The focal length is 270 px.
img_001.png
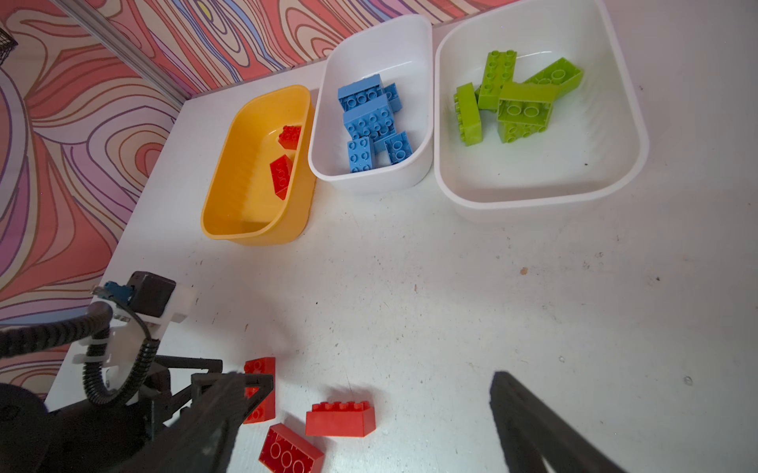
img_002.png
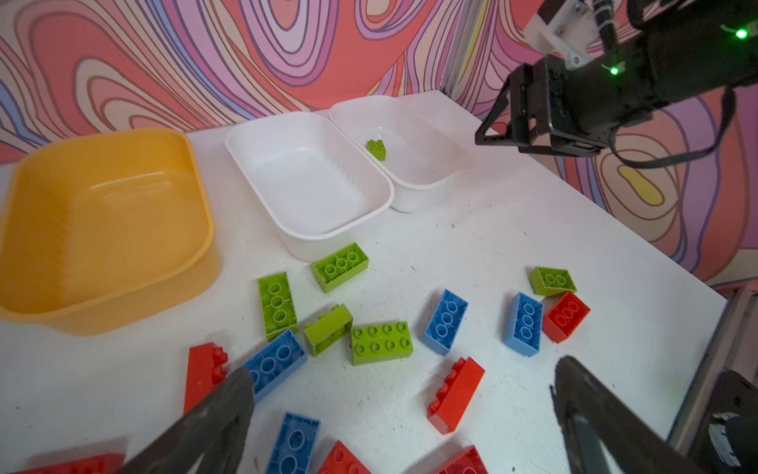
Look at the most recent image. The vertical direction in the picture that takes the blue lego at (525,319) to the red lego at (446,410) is down.
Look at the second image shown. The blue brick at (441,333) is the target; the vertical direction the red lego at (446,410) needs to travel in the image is up.
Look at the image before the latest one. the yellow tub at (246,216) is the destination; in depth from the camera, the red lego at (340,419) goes farther
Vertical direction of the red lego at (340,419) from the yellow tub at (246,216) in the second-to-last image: down
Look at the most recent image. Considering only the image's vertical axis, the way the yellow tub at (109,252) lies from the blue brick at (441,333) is up.
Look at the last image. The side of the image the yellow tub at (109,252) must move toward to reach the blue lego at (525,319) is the right.
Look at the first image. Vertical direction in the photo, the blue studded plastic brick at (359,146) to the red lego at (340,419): down.
